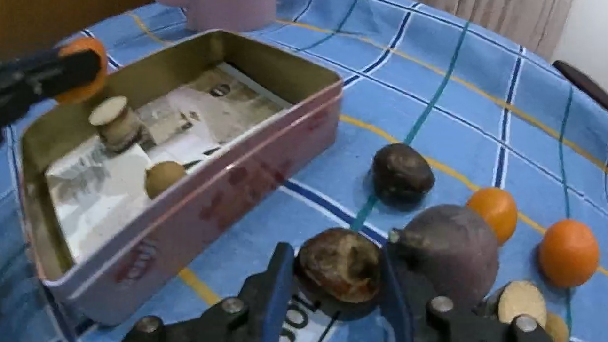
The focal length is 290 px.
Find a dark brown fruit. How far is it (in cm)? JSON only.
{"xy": [401, 173], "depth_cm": 15.9}
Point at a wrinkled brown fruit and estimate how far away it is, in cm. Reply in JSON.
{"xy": [338, 271], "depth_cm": 10.1}
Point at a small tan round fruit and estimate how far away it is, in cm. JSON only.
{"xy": [164, 177], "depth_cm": 13.2}
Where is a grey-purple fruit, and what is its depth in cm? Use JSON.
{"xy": [451, 251], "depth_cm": 10.3}
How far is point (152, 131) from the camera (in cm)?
18.5
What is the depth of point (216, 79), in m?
0.236
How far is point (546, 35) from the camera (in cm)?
154.2
